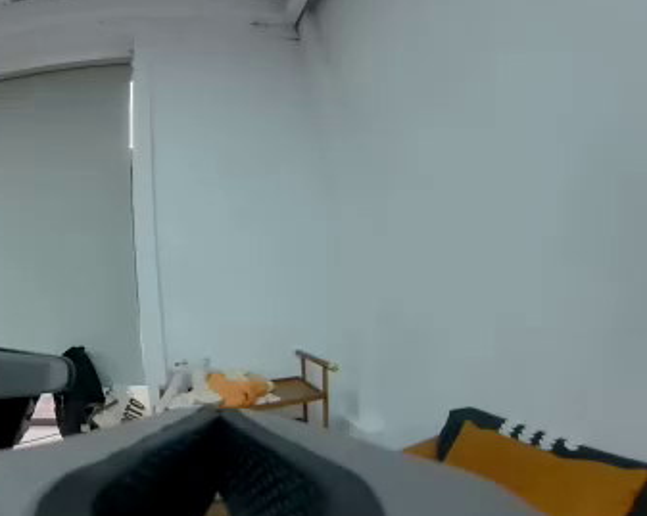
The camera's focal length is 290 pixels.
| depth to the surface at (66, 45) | 105 centimeters |
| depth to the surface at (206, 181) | 132 centimeters |
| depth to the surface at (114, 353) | 113 centimeters |
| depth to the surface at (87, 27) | 111 centimeters |
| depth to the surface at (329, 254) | 158 centimeters |
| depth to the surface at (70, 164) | 108 centimeters |
